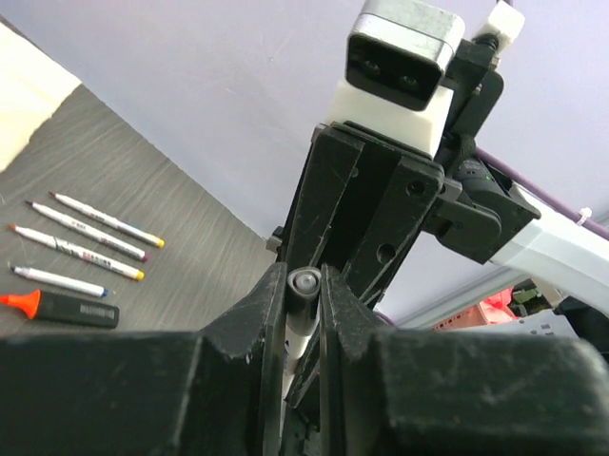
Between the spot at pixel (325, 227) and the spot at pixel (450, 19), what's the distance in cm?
9.9 cm
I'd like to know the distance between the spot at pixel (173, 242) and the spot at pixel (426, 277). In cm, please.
50.0 cm
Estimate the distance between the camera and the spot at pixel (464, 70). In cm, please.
15.4 cm
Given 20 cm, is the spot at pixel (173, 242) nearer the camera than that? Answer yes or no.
no
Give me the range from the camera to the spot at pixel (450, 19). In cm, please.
14.4 cm
